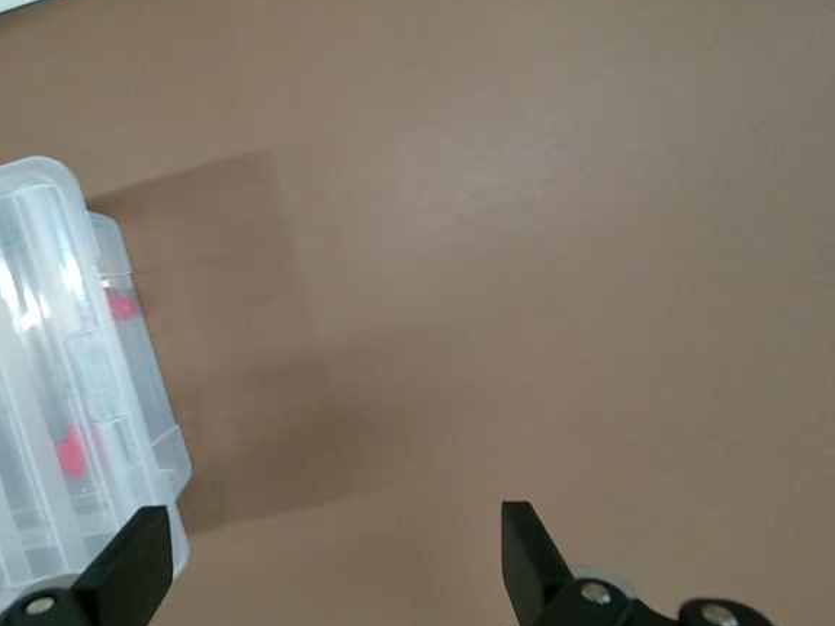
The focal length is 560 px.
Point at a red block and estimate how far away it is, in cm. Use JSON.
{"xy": [76, 452], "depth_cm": 49.8}
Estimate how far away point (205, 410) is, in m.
0.668
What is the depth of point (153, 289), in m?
0.657
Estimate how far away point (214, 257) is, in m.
0.647
